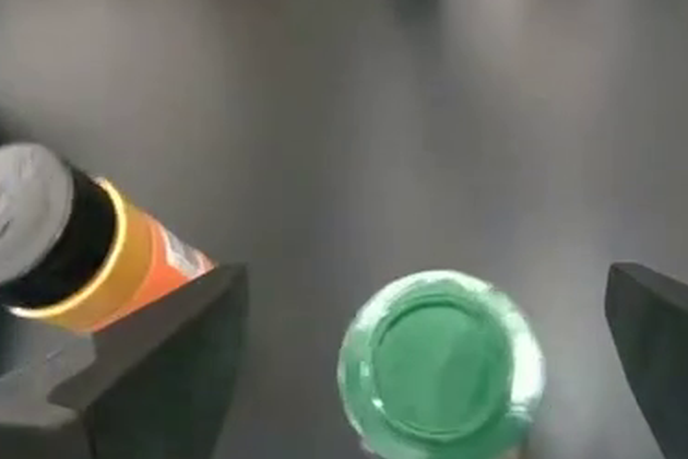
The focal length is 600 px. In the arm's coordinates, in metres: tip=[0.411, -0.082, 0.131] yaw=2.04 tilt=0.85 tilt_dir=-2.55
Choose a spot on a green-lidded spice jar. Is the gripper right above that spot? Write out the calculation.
Green-lidded spice jar: at (441, 354)
Where the gripper would land: (439, 327)
Gap right in the picture ~ 0.000 m
Gap up in the picture ~ -0.007 m
Picture right, in the arm's axes = (cos(yaw), sin(yaw)) = (cos(2.04), sin(2.04)) = (-0.452, 0.892)
Picture up, in the arm's axes = (-sin(yaw), cos(yaw)) = (-0.892, -0.452)
Move = gap right * picture right + gap up * picture up = 0.000 * (-0.452, 0.892) + (-0.007) * (-0.892, -0.452) = (0.006, 0.003) m
Target = tip + move = (0.411, -0.082) + (0.006, 0.003) = (0.417, -0.079) m
Length of the move = sqrt(0.006**2 + 0.003**2) = 0.007 m
Lined up (within 0.02 m)? 0.007 < 0.02, so yes
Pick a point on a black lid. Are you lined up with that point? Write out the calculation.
Black lid: at (24, 216)
Where the gripper would land: (439, 327)
Gap right in the picture ~ -0.112 m
Gap up in the picture ~ 0.034 m
Picture right, in the arm's axes = (cos(yaw), sin(yaw)) = (cos(2.04), sin(2.04)) = (-0.452, 0.892)
Picture up, in the arm's axes = (-sin(yaw), cos(yaw)) = (-0.892, -0.452)
Move = gap right * picture right + gap up * picture up = -0.112 * (-0.452, 0.892) + 0.034 * (-0.892, -0.452) = (0.020, -0.115) m
Target = tip + move = (0.411, -0.082) + (0.020, -0.115) = (0.431, -0.197) m
Length of the move = sqrt(0.020**2 + (-0.115)**2) = 0.117 m
Lined up (within 0.02 m)? 0.117 >= 0.02, so no
